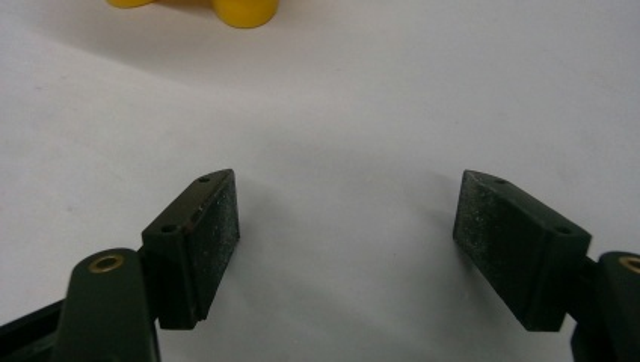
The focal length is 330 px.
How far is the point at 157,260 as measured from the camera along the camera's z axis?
0.06m

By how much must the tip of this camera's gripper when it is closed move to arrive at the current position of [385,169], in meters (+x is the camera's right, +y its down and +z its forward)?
(0.014, -0.010, 0.003)

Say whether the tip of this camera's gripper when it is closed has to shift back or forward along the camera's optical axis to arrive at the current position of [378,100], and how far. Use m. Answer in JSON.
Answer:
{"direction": "forward", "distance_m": 0.018}

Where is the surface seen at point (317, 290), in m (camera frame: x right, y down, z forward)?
(-0.001, 0.032, 0.097)

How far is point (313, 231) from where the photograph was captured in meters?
0.10

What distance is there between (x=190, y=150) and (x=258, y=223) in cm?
3.9

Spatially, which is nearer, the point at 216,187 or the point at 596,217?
the point at 216,187

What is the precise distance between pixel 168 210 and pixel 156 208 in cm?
4.5

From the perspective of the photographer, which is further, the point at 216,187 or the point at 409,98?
the point at 409,98

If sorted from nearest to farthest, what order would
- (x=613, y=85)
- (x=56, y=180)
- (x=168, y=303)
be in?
(x=168, y=303), (x=56, y=180), (x=613, y=85)

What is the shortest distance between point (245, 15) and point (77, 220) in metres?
0.11

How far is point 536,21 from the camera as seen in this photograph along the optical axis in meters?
0.15

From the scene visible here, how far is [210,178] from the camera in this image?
8.5cm

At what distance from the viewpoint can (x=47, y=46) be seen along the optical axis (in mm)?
146

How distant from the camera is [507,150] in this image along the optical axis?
12.0 cm

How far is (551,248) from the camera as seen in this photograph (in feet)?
0.20

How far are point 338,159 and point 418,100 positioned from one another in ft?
0.14

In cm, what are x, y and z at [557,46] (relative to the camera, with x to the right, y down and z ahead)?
(10.7, -6.0, 14.6)

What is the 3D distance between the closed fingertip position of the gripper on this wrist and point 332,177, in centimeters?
0.9

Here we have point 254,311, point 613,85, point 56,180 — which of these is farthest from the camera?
point 613,85

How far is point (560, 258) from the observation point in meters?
0.06

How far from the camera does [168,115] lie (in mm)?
127

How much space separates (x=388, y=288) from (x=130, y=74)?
5.22 inches

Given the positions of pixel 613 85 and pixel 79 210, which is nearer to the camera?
pixel 79 210

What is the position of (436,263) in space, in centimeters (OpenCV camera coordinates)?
(3.6, 2.5, 10.1)

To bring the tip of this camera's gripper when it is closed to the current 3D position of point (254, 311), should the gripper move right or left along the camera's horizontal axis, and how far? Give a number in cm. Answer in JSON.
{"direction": "left", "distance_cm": 2.7}
